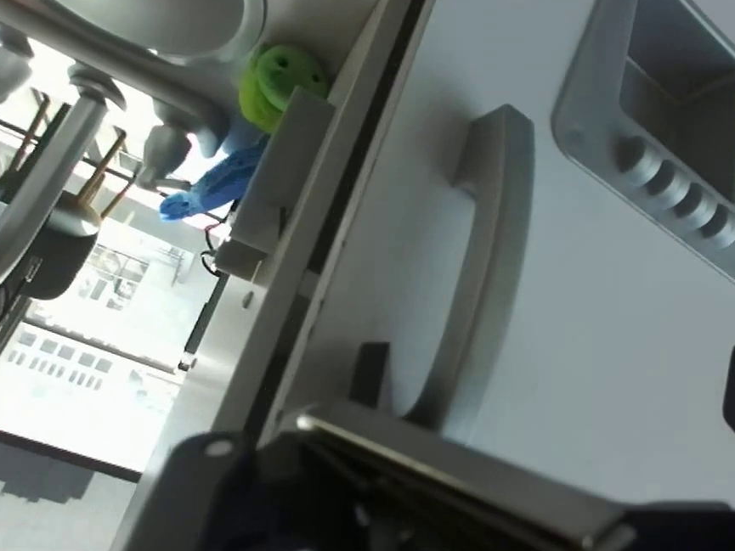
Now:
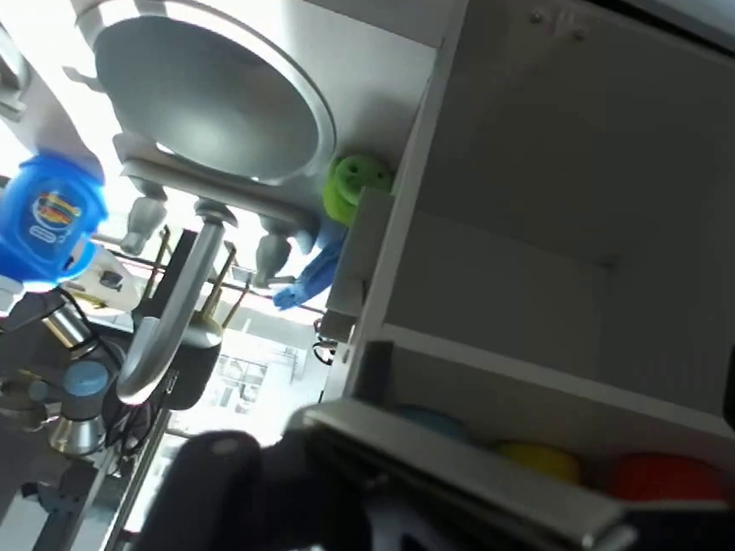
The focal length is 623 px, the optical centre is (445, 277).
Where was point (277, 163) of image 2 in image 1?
[185, 37]
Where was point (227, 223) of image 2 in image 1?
[110, 101]
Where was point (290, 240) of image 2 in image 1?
[190, 137]
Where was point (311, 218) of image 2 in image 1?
[220, 115]
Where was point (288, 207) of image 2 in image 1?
[192, 96]
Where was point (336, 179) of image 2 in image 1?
[259, 72]
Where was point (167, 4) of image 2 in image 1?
out of view
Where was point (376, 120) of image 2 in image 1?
[320, 4]
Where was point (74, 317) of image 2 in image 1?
out of view
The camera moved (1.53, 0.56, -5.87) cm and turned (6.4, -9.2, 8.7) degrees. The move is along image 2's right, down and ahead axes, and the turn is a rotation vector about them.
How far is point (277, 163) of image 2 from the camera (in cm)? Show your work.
Match in image 1: (185, 37)
Lens distortion: small
With the camera's turn undone = (185, 37) rotated by (-6.4, 9.2, -8.7) degrees = (277, 155)
Disparity in y = 155 − 163 = -8 px, too small to triangulate
Depth by eye ≈ 45.2 cm
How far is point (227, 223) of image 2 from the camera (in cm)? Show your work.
Match in image 1: (110, 101)
Lens distortion: small
With the camera's turn undone = (110, 101) rotated by (-6.4, 9.2, -8.7) degrees = (219, 224)
Disparity in x = 219 − 227 = -8 px, too small to triangulate
Depth by eye ≈ 50.3 cm
